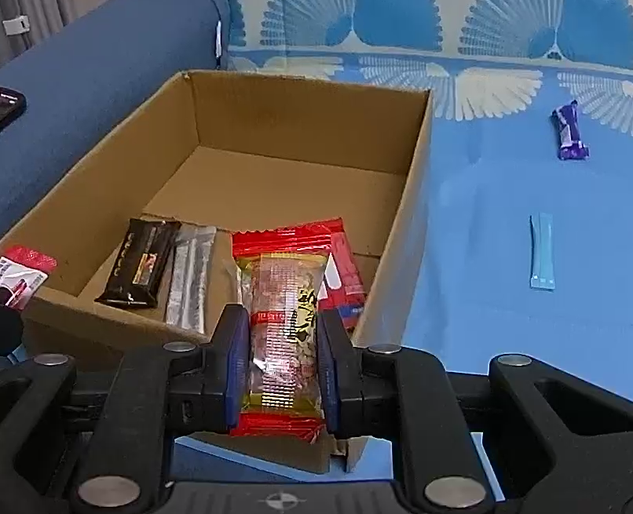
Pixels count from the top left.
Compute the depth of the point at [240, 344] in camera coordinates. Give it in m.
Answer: 0.117
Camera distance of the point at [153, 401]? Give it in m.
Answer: 0.079
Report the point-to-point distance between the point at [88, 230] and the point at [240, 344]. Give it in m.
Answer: 0.423
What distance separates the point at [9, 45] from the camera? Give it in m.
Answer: 0.904
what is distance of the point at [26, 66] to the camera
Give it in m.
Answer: 0.573
